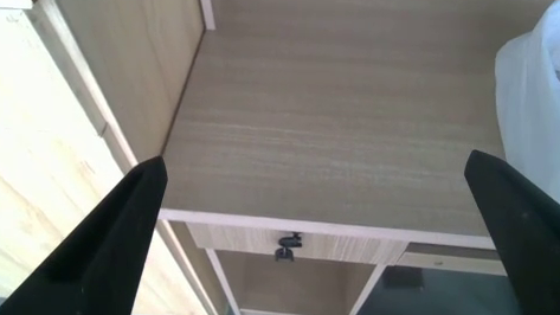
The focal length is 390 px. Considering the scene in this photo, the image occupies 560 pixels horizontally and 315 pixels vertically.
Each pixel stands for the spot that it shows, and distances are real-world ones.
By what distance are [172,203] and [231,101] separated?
170 millimetres

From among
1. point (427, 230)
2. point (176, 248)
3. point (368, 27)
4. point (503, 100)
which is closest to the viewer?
point (427, 230)

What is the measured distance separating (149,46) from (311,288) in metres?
0.736

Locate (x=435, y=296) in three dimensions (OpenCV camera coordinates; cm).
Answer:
(43.6, 39.3, 108.5)

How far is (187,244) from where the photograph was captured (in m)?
0.622

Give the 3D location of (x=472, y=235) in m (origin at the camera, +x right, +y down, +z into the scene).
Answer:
(0.211, 0.085, 0.426)

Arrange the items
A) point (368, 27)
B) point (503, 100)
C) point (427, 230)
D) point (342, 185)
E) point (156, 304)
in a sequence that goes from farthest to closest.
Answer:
point (156, 304) → point (368, 27) → point (503, 100) → point (342, 185) → point (427, 230)

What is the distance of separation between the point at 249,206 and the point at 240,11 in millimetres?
371

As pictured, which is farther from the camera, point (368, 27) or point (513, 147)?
point (368, 27)

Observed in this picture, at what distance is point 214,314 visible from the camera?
0.931 metres

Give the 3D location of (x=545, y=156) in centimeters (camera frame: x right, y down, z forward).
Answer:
(26.8, 0.0, 39.9)

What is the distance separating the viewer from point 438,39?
0.628m

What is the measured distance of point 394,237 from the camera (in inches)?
17.23

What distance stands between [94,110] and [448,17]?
1.887ft

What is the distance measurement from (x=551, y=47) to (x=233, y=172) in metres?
0.453

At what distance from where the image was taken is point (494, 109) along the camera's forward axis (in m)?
0.541

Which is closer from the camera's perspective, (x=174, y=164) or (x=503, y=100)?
(x=174, y=164)

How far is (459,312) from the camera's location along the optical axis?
1057 millimetres

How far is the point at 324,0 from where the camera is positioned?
2.248ft

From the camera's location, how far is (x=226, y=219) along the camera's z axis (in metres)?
0.444

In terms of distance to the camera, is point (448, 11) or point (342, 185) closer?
point (342, 185)

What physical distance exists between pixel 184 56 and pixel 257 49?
4.57 inches

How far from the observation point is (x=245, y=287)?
3.166ft
